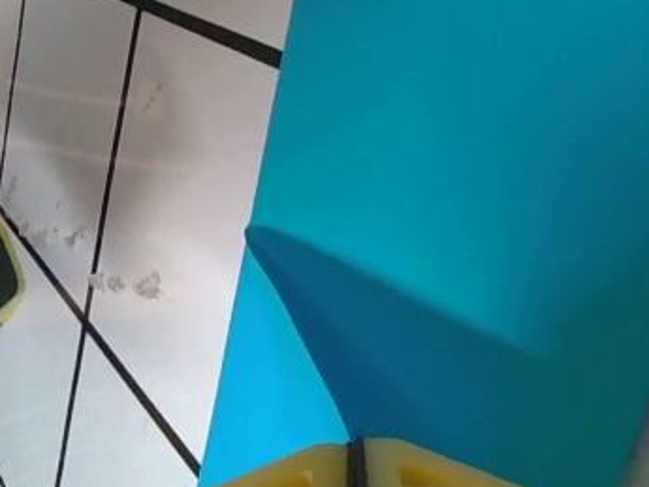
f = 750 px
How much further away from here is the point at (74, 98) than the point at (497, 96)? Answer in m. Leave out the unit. 0.131
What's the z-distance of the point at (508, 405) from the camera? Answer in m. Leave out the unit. 0.109
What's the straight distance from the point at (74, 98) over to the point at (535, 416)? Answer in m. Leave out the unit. 0.190
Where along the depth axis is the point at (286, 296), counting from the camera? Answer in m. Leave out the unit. 0.148
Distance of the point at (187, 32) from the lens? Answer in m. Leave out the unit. 0.185
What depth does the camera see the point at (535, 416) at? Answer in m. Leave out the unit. 0.106
